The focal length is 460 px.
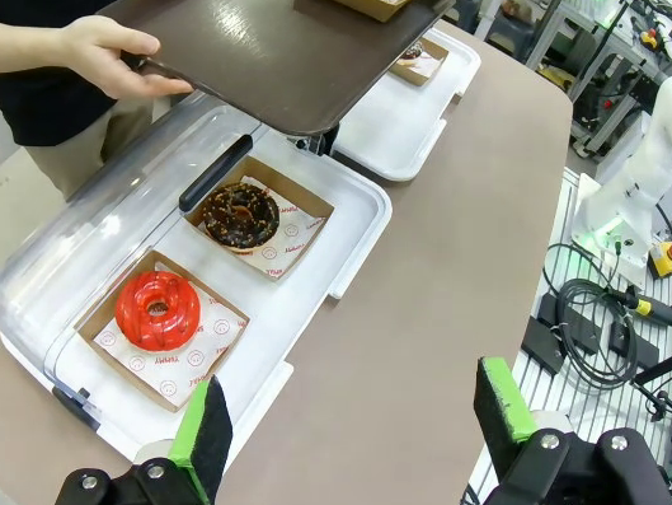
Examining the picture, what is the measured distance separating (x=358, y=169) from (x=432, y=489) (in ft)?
1.448

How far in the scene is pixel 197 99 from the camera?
2.087ft

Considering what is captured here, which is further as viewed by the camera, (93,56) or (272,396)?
(272,396)

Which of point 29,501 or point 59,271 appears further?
point 59,271

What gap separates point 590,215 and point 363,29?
0.709m

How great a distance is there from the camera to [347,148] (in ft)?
2.128

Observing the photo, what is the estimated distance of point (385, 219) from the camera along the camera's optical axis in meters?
0.600

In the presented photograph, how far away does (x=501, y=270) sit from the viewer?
0.638 metres

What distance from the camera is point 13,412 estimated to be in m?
0.395

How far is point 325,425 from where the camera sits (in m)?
0.477

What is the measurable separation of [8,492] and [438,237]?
632mm

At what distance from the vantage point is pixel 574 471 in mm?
97

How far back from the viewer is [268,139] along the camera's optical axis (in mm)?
641

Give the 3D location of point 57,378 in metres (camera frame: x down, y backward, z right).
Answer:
(0.136, -0.414, -0.292)

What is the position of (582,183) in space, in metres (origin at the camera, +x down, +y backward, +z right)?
(-0.163, -1.006, 0.602)

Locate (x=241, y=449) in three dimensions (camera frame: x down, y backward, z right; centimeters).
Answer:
(20.6, -44.4, -9.6)

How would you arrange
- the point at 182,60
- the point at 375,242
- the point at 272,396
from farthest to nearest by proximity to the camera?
the point at 375,242 → the point at 272,396 → the point at 182,60

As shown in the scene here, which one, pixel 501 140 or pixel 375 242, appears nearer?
pixel 375 242

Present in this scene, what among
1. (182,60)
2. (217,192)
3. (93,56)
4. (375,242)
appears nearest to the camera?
(93,56)

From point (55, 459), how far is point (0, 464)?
7.0 cm

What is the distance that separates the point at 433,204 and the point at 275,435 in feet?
1.296

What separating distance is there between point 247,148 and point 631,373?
81.5 cm

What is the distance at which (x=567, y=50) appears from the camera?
99.12 inches
